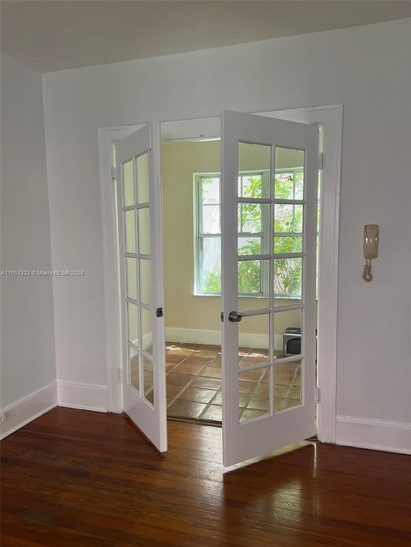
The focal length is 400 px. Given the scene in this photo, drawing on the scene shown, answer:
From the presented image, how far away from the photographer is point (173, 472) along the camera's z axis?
92.3 inches

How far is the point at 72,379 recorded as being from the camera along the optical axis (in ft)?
10.6

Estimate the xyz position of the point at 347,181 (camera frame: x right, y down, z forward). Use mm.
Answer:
(871, -569, 2477)

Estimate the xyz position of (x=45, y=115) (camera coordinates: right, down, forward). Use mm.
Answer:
(-1216, -1199, 3055)

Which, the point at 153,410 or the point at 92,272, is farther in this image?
the point at 92,272

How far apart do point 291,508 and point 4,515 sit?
1434 millimetres

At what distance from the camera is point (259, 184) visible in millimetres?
2354

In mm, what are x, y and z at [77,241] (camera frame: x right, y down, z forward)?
(-984, -247, 3092)

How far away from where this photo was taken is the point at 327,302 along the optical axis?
2559 mm

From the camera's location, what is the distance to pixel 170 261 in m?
5.22

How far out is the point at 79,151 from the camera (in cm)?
300

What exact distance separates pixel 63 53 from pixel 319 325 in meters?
2.45

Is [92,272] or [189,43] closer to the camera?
[189,43]

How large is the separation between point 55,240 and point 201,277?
2318mm

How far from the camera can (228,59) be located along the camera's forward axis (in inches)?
102

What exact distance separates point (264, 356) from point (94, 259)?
58.3 inches

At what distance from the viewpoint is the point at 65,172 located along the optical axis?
3.06 metres

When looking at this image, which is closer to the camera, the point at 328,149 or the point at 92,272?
the point at 328,149

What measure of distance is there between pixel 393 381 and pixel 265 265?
109 cm

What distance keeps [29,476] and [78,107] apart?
248cm

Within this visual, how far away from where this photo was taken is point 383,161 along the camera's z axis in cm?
241
